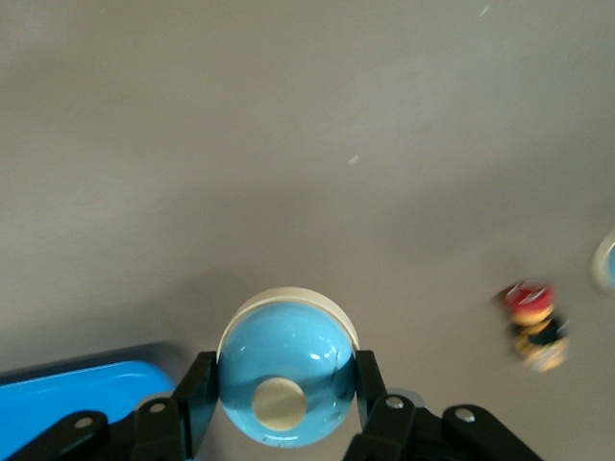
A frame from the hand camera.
The distance between the lens and point [119, 194] is 0.338 m.
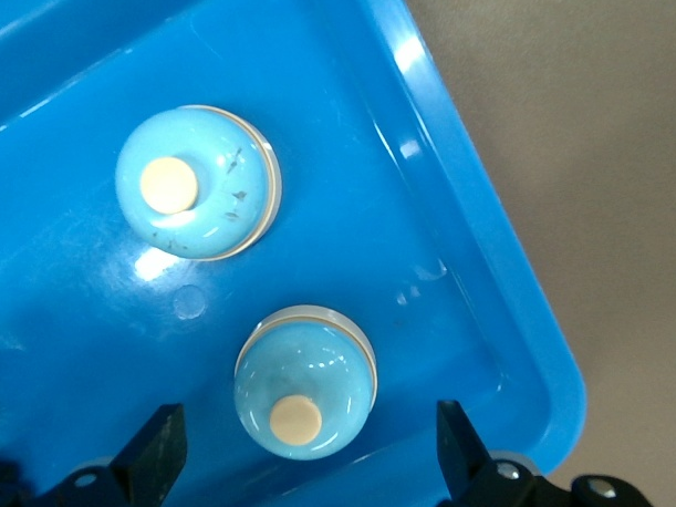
The distance between the lens and point [550, 217] is 0.190 m.
